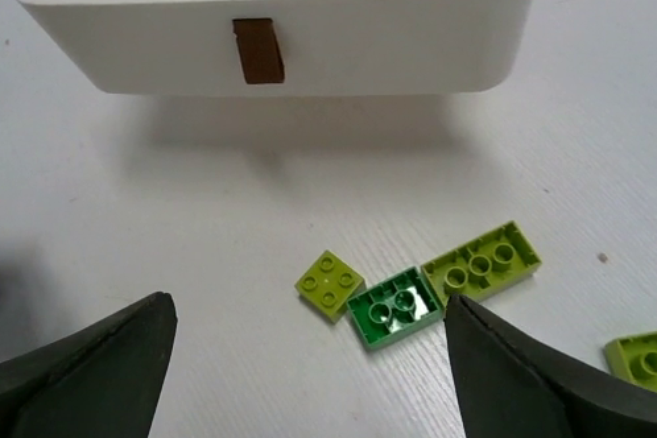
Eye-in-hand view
- Sideways adjustment for the long yellow-green lego at [483, 261]?
- 9.7 cm to the right.
- Tell me how much farther the gripper must advance to line up with the long yellow-green lego at [483, 261].
- 11.0 cm.
- What's the fingertip-to-target distance if the target is the yellow-green square lego at [331, 285]?
- 16.9 cm.
- If I wanted my jaws lined up with the green lego at [397, 308], how far would I slide sideways?
- 4.5 cm to the right.
- Give the along-axis distance from the fingertip plane to the green lego at [397, 308].
- 8.5 cm.
